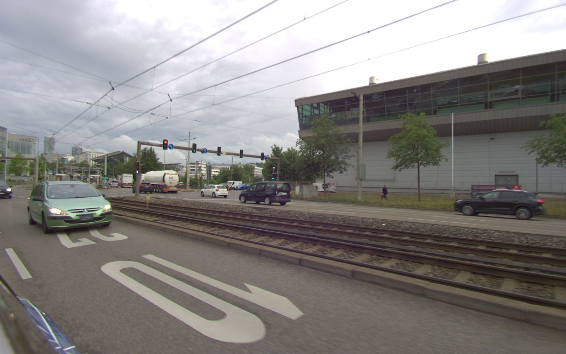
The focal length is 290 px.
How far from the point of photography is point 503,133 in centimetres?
3732

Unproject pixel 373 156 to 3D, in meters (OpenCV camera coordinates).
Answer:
(15.33, -3.13, 47.53)

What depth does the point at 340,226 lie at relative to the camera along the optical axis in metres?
10.9

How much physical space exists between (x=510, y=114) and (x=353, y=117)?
19511 mm

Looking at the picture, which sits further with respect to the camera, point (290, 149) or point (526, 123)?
point (290, 149)

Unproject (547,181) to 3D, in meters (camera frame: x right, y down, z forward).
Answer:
(31.59, 0.66, 34.59)

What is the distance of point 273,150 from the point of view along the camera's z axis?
56.6 meters

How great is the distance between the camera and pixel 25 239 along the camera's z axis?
7736mm

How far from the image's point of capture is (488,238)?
8414mm

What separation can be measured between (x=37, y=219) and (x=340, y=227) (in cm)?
1007

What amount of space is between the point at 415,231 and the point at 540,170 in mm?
36735

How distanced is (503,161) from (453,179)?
5843mm

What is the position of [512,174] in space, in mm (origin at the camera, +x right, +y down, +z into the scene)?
(29125, -180, 36568)

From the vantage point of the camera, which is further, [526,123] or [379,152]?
[379,152]

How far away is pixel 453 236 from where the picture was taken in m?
8.88

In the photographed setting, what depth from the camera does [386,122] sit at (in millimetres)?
42219

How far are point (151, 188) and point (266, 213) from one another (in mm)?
30943

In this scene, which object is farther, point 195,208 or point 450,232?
point 195,208

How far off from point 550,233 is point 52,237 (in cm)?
1483

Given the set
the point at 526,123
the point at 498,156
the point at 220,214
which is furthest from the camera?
the point at 498,156

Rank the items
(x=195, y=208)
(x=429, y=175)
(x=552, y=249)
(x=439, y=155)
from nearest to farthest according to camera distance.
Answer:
1. (x=552, y=249)
2. (x=195, y=208)
3. (x=439, y=155)
4. (x=429, y=175)

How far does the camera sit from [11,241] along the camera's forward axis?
7.54 meters

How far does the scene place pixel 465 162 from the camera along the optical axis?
1562 inches
